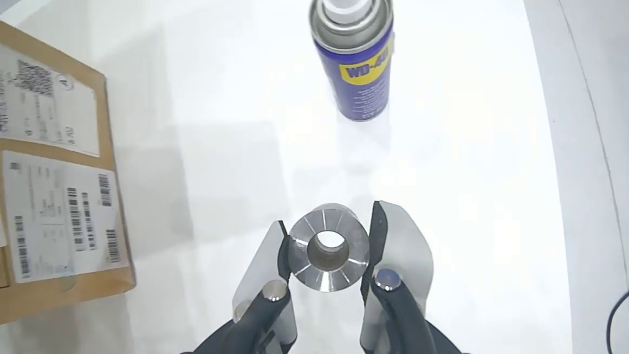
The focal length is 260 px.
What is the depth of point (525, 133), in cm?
20.0
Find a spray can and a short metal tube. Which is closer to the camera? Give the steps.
Spray can: at (355, 44), depth ≈ 12.9 cm
Short metal tube: at (328, 278), depth ≈ 10.7 cm
Depths: 10.7 < 12.9
Closer: short metal tube
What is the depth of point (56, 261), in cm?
19.3
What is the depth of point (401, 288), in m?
0.09
